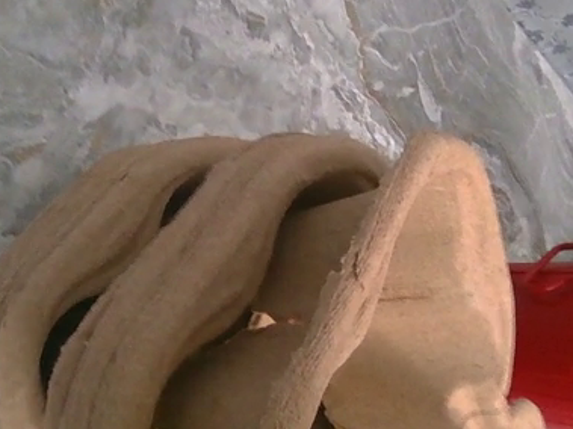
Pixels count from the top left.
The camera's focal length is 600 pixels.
Prompt: Relative to the camera, is the spot at pixel (6, 376) farther off than the spot at pixel (498, 346)? Return a boolean.
Response: false

Prompt: Estimate depth: the spot at pixel (135, 35). A rough figure will do.
Response: Roughly 241 mm from the viewpoint.

Prompt: Guess how far the spot at pixel (253, 177) is from the lens. A rough figure will do.
Response: The spot at pixel (253, 177) sits about 117 mm away.

Prompt: How distant is the spot at pixel (499, 313) from the spot at pixel (452, 242)? A rough figure will do.
Response: It's about 30 mm.

Prompt: From the camera's viewpoint, is the spot at pixel (15, 327) closer in than the spot at pixel (499, 313)? Return a boolean.
Response: true

Prompt: What is the true 3D distance from the spot at pixel (135, 35) to the spot at pixel (15, 327)? A rough figure will do.
Response: Around 153 mm, point to point.

Prompt: What's the camera depth reading for the spot at pixel (452, 242)? A rough figure will do.
Response: About 125 mm.

Prompt: How far is it from the spot at pixel (253, 177) over to the spot at pixel (6, 376)? A rough figure will do.
Response: roughly 68 mm

